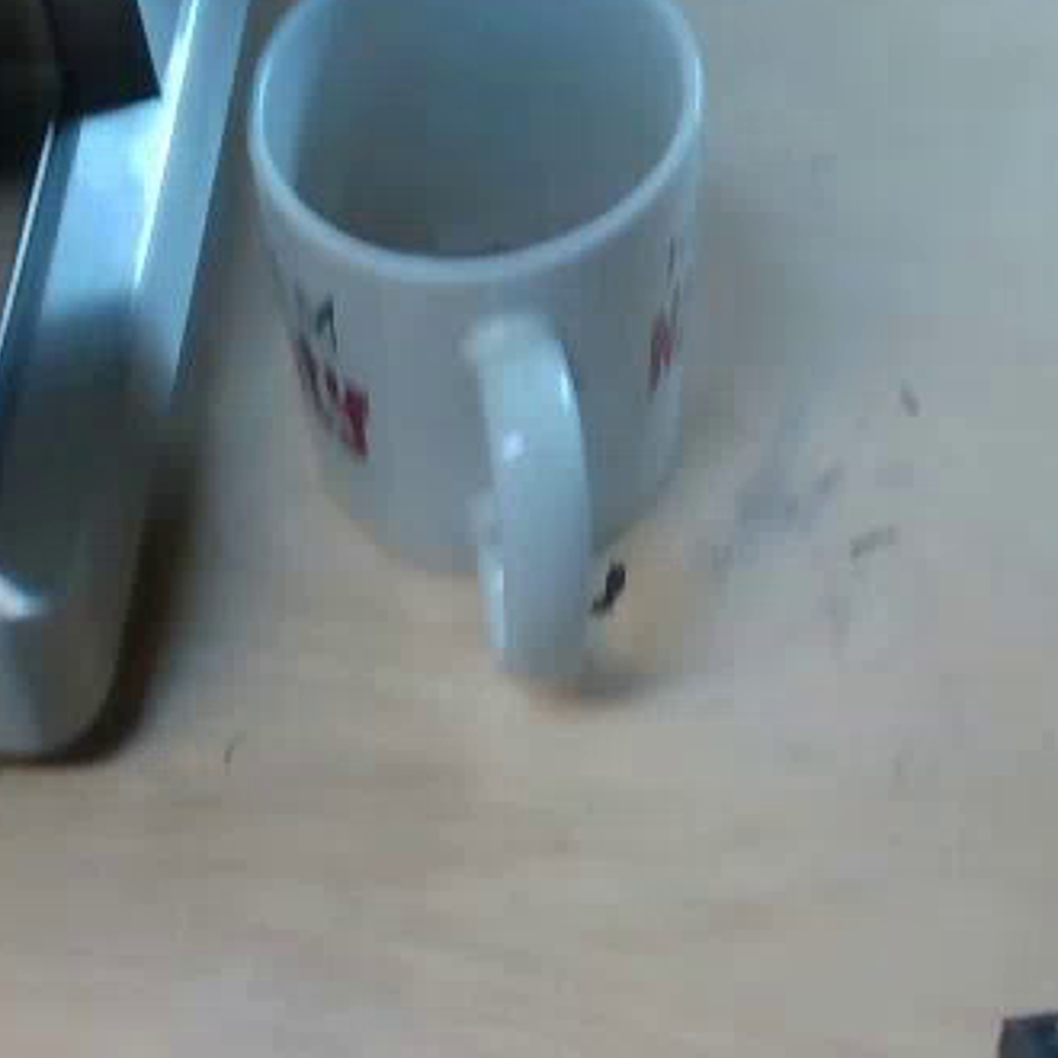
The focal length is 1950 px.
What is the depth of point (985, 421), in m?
0.421
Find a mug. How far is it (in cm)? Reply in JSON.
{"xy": [476, 123], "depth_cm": 39.8}
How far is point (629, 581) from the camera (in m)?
0.412
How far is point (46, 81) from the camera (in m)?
0.415
